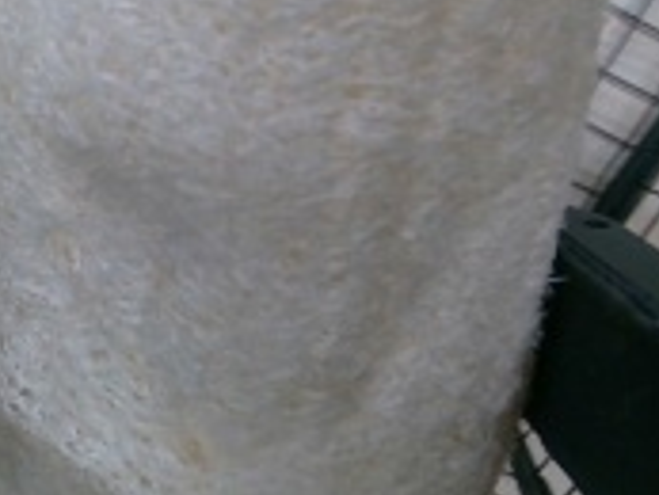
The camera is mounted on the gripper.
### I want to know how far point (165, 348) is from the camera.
70 millimetres.

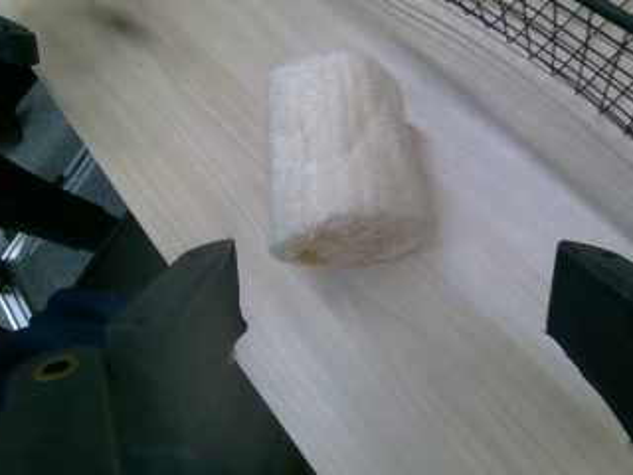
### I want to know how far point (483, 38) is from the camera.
200 millimetres.

